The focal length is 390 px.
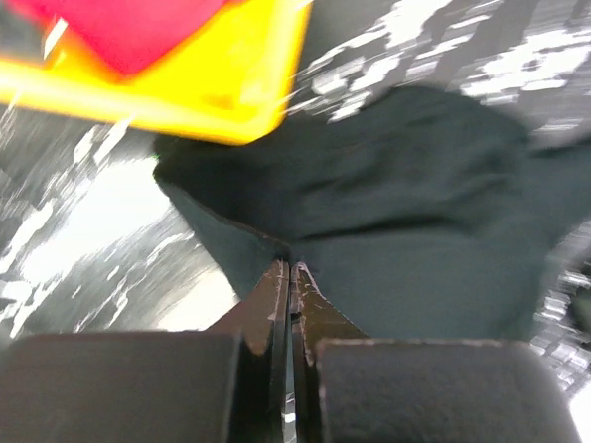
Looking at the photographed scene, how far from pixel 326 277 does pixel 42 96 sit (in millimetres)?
253

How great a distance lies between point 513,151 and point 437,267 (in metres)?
0.135

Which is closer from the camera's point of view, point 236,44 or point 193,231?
point 236,44

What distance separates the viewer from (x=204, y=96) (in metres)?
0.267

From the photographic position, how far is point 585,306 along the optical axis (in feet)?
1.723

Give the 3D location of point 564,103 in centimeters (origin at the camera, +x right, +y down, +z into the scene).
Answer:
(27.0, -11.8, 38.5)

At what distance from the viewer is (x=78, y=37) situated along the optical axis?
8.56 inches

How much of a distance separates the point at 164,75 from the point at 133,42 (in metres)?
0.033

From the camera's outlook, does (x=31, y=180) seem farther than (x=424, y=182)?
No

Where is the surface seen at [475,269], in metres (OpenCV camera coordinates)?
(0.198, 0.053, 0.424)

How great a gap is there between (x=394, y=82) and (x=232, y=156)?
14.5cm

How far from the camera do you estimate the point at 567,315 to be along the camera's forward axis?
533 mm

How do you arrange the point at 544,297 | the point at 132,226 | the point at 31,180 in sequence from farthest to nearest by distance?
1. the point at 544,297
2. the point at 132,226
3. the point at 31,180

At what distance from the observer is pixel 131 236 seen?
11.37 inches

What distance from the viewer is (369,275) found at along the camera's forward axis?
37.9cm

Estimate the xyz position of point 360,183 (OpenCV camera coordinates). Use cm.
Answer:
(5.6, -3.3, 33.5)

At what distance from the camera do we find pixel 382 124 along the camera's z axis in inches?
12.63

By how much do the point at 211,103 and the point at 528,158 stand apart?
1.027 ft

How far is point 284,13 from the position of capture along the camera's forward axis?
0.217 meters

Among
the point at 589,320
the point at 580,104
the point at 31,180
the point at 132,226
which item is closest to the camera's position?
the point at 31,180

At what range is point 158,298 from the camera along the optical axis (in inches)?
12.37

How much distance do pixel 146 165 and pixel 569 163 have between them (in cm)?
42.5

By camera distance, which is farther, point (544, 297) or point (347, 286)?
point (544, 297)
